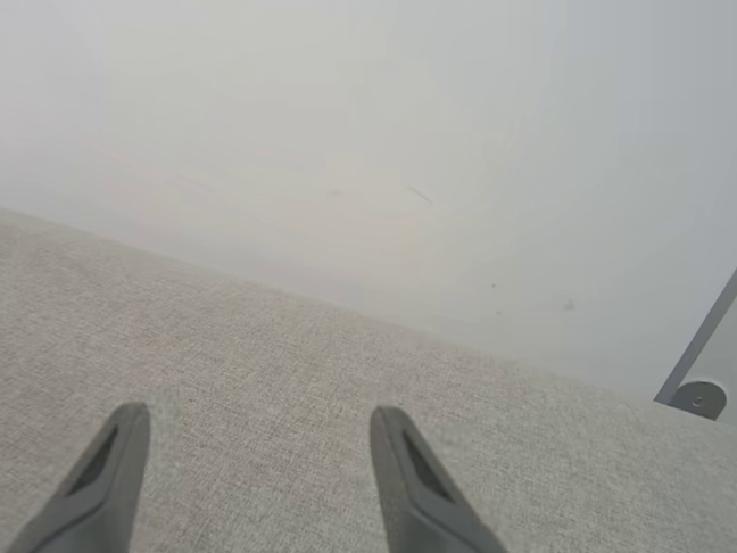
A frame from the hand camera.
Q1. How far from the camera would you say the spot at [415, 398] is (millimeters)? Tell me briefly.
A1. Approximately 253 mm.

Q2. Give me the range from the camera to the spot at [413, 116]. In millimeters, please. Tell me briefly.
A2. I'd say 477 mm.

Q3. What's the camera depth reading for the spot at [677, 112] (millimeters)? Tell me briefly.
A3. Depth: 440 mm.

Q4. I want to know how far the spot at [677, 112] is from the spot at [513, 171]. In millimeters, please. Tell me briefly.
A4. 110 mm

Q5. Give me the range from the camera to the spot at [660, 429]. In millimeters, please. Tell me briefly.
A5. The depth is 283 mm.

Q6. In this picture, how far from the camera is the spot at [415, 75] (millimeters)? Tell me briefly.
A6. Roughly 462 mm.

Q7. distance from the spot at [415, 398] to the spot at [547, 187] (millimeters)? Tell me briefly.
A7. Close to 283 mm.

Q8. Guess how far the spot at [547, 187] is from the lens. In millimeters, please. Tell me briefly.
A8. Looks like 481 mm.

